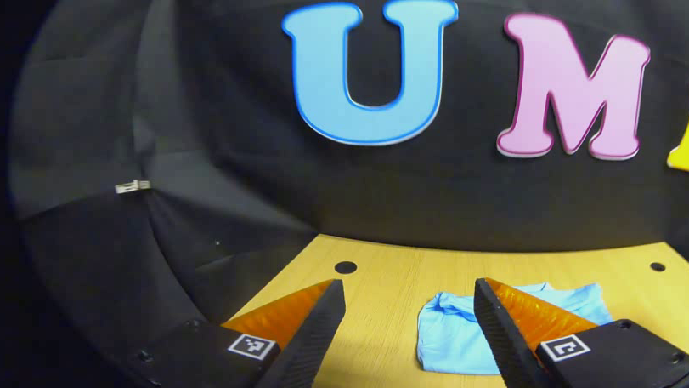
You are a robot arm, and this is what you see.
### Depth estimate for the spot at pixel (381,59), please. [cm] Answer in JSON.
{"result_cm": 42.1}

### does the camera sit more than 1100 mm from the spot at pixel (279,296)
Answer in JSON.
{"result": false}

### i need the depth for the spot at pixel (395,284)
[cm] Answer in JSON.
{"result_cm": 56.0}

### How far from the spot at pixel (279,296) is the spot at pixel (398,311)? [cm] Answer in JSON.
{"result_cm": 24.7}

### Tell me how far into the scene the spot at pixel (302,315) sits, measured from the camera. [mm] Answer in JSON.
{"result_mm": 115}

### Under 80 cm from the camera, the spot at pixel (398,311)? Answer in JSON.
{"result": true}

